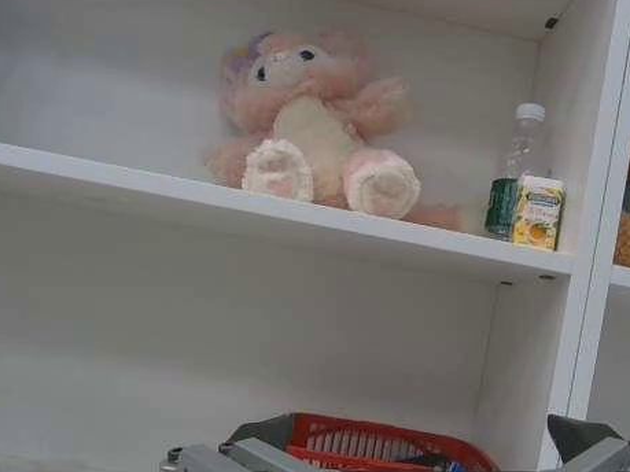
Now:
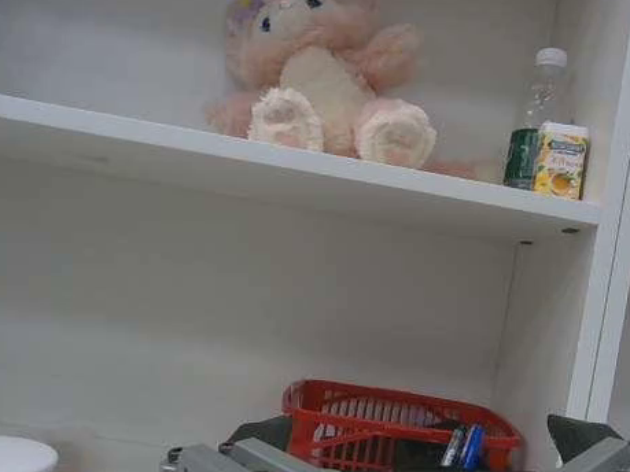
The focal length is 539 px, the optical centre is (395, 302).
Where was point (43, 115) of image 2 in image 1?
[48, 165]
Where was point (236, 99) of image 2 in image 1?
[231, 143]
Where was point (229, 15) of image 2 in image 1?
[226, 63]
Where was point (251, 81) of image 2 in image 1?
[246, 127]
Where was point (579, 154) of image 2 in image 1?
[555, 206]
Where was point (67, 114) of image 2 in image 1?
[71, 164]
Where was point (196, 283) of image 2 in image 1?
[187, 317]
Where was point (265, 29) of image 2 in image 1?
[260, 79]
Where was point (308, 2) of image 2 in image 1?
[301, 54]
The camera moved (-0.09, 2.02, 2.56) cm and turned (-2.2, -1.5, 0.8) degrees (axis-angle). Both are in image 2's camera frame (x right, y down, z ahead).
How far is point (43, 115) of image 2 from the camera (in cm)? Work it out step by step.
In image 1: (48, 165)
Lens distortion: small
Without the rotation = (48, 165) rotated by (2.2, 1.5, -0.8) degrees = (62, 150)
Shift in y = 150 - 115 = 35 px
Pixels from centre = 150 - 302 = -152 px
Depth = (focal length * move down - pixels from centre * move ahead) / shift = (539 * 2.02 - (-152) * 2.56) / 35 = (1088.78 - (-389.12)) / 35 = 1477.9 / 35 = 42.2 cm
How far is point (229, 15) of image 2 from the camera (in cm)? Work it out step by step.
In image 1: (226, 63)
Lens distortion: small
Without the rotation = (226, 63) rotated by (2.2, 1.5, -0.8) degrees = (235, 42)
Shift in y = 42 - 15 = 27 px
Pixels from centre = 42 - 302 = -260 px
Depth = (focal length * move down - pixels from centre * move ahead) / shift = (539 * 2.02 - (-260) * 2.56) / 27 = (1088.78 - (-665.6)) / 27 = 1754.38 / 27 = 65.0 cm
